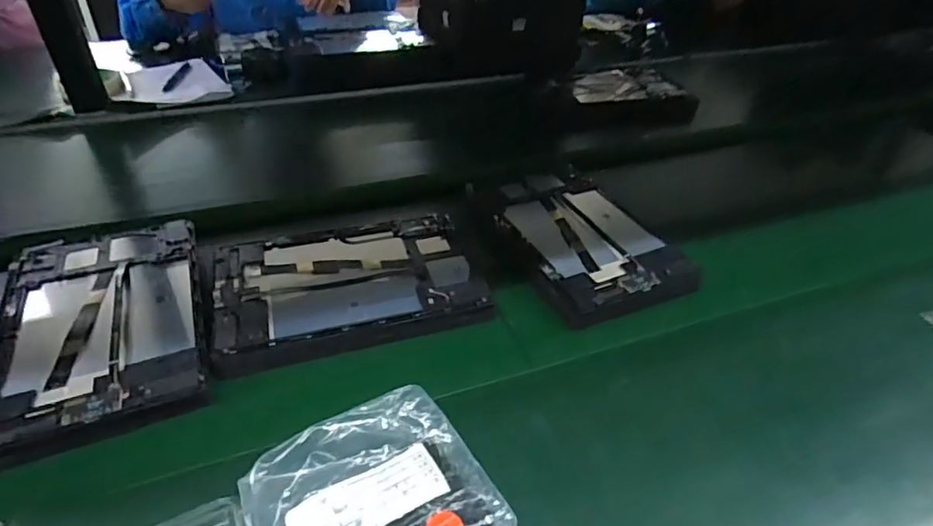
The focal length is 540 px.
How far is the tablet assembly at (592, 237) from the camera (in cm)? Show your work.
Opposite edges: (482, 193), (699, 286)
Real span ≈ 25.2 cm
Apparent span = √((699 - 482)² + (286 - 193)²) = 236 px
Distance = focal length · real span / apparent span = 540 · 25.2 / 236 = 57.7 cm
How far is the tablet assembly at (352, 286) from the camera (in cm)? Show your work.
Opposite edges: (209, 344), (487, 282)
Real span ≈ 26.8 cm
Apparent span = √((487 - 209)² + (344 - 282)²) = 285 px
Distance = focal length · real span / apparent span = 540 · 26.8 / 285 = 50.8 cm
